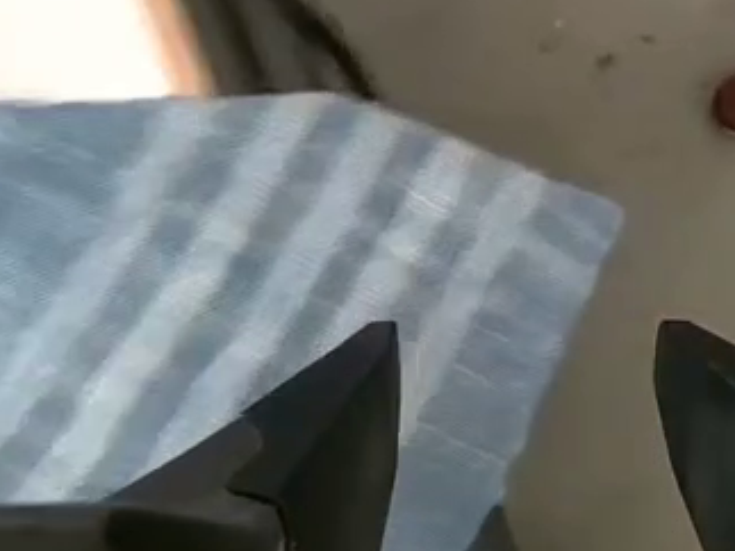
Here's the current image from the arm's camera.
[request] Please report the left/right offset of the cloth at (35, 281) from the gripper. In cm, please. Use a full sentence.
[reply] The arm's lateral step to align the jaws with the cloth at (35, 281) is 9.7 centimetres to the left.
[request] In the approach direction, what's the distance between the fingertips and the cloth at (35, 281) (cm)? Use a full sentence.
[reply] The approach-axis offset between the TCP and the cloth at (35, 281) is 4.1 centimetres.
